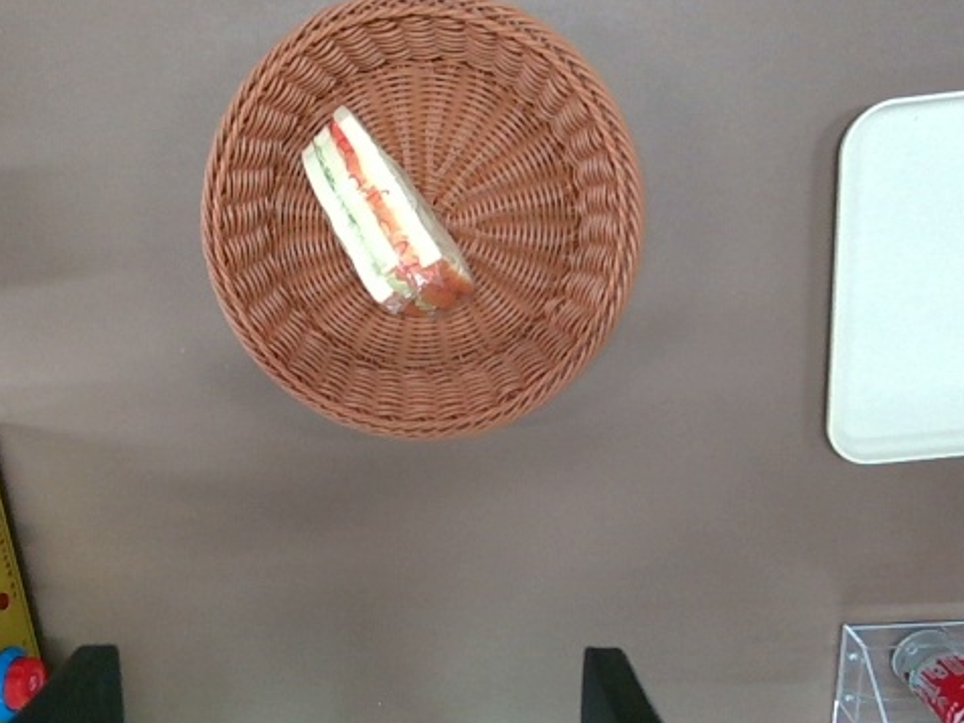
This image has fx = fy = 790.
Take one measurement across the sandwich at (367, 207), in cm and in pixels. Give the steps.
True span ~ 14.3 cm
Opposite edges: (316, 136), (441, 309)
Apparent span = sqrt((441 - 316)**2 + (309 - 136)**2) = 213 px
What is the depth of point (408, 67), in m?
0.533
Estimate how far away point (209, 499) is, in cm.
65.3
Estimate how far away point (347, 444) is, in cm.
63.2
